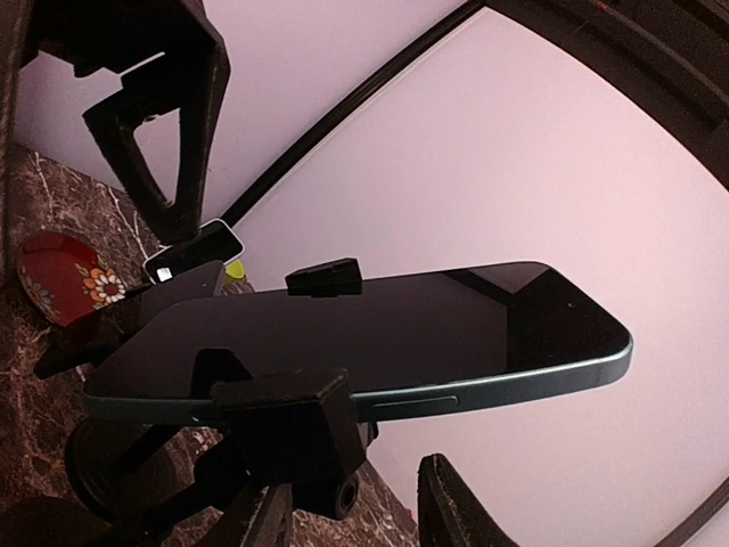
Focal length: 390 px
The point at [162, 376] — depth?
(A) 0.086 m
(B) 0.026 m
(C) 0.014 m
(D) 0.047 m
(A) 0.086 m
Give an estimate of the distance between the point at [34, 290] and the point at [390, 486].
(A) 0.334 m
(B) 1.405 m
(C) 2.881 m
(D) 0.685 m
(D) 0.685 m
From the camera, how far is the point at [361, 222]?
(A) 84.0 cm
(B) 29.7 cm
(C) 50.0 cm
(A) 84.0 cm
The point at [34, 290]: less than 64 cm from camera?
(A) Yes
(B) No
(A) Yes
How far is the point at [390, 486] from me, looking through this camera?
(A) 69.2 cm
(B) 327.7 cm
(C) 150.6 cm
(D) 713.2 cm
(A) 69.2 cm
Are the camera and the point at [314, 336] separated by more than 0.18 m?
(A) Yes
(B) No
(B) No
